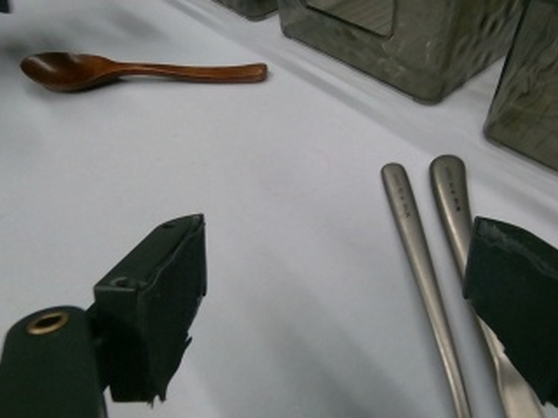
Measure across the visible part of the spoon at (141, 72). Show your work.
Physical size ≈ 17.6 cm
Edges: (25, 72), (265, 72)
Size in pixels = 265 − 25 = 240 px
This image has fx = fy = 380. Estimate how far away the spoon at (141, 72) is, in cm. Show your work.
Depth = focal length × physical size / size in pixels = 380 × 17.6 / 240 = 27.9 cm
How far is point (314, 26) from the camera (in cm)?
26.9
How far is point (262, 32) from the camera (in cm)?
31.2
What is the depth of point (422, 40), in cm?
20.6
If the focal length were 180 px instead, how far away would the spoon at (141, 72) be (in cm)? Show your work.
Depth = focal length × physical size / size in pixels = 180 × 17.6 / 240 = 13.2 cm
